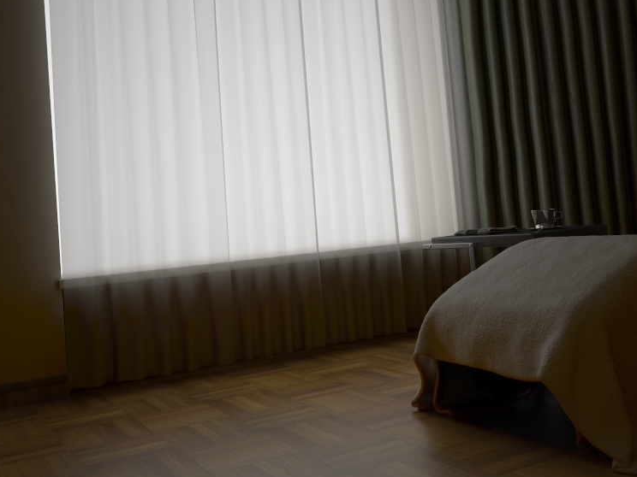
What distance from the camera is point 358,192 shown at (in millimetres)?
3703

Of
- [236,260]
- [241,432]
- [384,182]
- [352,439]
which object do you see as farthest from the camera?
[384,182]

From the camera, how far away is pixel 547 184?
12.7 ft

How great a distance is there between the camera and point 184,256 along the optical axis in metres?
3.27

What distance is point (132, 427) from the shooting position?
257cm

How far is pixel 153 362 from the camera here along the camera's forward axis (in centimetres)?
325

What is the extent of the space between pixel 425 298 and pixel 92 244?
169 cm

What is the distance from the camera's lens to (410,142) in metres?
3.85

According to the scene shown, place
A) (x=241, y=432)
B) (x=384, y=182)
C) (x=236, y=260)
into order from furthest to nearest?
(x=384, y=182) > (x=236, y=260) > (x=241, y=432)

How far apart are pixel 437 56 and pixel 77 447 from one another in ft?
8.73

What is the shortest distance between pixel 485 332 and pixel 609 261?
1.27 feet

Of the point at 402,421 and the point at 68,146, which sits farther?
the point at 68,146

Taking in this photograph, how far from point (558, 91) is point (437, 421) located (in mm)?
2182

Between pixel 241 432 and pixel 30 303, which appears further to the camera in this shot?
pixel 30 303

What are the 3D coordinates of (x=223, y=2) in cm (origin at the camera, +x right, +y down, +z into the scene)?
(-43, -108, 339)

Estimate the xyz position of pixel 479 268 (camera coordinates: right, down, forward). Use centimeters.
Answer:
(52, 10, 243)

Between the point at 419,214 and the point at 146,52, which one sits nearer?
the point at 146,52

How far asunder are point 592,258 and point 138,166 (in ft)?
6.30

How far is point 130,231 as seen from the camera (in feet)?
10.4

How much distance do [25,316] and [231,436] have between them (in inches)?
46.7

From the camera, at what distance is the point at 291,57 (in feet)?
11.6

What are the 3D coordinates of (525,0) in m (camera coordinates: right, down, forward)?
(1.08, -1.25, 3.85)

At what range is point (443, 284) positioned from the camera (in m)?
3.99
